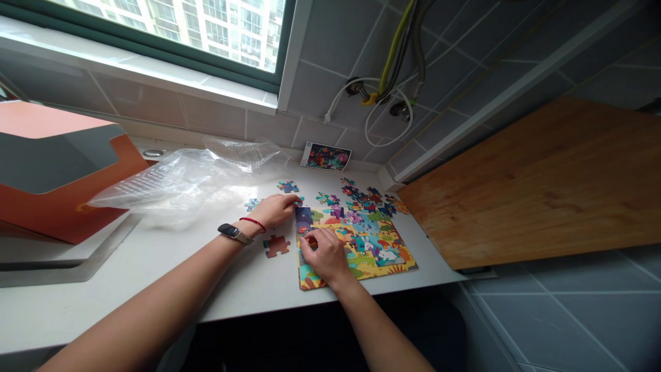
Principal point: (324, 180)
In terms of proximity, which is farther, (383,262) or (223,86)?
(223,86)

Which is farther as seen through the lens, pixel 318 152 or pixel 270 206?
pixel 318 152

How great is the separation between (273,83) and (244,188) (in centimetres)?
42.9

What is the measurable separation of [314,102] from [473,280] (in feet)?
2.668

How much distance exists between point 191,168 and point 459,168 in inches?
28.28

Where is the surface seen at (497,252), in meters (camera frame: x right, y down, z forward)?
(0.414, 0.229, 0.384)

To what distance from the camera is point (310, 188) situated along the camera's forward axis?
0.524m

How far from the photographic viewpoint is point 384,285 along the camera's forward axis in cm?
36.1

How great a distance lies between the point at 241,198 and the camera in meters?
0.421

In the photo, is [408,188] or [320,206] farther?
[408,188]

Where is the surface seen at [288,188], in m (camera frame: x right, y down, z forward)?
(-0.115, 0.030, 0.495)

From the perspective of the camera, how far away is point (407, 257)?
43.0 cm

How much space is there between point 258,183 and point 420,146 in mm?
587

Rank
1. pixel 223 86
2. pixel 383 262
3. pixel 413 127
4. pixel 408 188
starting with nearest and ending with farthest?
1. pixel 383 262
2. pixel 223 86
3. pixel 413 127
4. pixel 408 188

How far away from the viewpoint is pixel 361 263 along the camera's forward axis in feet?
1.245

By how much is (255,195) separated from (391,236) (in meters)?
0.424

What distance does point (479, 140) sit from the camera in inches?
18.85

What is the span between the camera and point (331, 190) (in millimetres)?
549

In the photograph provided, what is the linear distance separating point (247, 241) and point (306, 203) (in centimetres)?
21.5

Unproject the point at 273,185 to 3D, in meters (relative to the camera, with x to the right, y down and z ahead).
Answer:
(-0.160, 0.019, 0.487)

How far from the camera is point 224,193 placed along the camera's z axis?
425 millimetres

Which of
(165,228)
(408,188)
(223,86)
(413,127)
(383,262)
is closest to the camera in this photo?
(165,228)

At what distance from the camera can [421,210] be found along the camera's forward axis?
1.867ft
